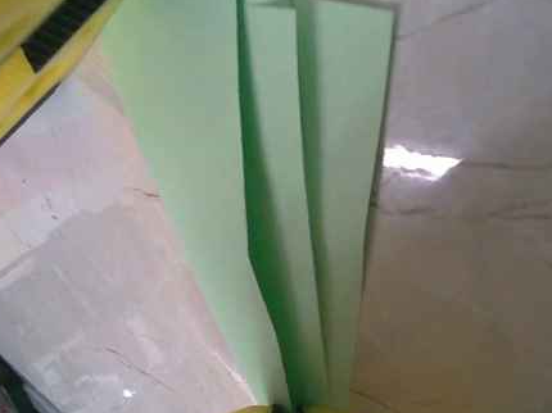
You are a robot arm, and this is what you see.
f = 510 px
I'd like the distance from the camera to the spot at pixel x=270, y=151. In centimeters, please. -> 6.5 centimeters.
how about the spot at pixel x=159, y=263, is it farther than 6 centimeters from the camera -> Yes.
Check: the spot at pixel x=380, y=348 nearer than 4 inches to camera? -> Yes.
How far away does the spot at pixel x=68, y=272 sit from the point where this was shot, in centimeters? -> 14.5 centimeters.
